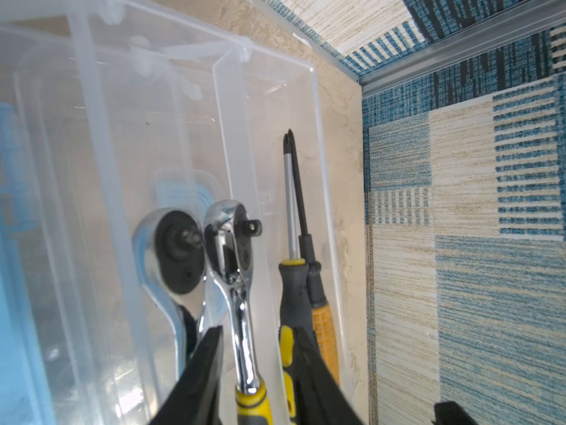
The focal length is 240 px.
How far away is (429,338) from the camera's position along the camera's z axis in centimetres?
47.6

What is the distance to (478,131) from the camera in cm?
42.7

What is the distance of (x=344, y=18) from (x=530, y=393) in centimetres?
58.2

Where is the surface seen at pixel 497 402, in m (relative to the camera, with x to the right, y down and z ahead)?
(0.328, 0.274, 0.418)

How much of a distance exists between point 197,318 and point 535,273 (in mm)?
494

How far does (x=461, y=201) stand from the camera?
443mm

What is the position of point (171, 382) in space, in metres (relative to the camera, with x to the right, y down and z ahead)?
(-0.096, 0.136, 0.198)

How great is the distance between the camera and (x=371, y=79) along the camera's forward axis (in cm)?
51.0

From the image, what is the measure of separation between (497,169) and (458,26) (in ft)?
0.730

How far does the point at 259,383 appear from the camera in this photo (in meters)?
0.113

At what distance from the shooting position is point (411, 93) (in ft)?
1.611

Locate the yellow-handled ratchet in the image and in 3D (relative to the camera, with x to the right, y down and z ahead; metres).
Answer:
[237, 279], at (-0.021, 0.027, 0.103)

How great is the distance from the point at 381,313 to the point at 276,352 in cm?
46.7

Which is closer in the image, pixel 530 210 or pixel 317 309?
pixel 317 309

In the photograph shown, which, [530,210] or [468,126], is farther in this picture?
[468,126]

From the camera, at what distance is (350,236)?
0.442 meters

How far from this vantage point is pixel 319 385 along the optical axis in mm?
66

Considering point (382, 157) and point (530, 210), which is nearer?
point (530, 210)
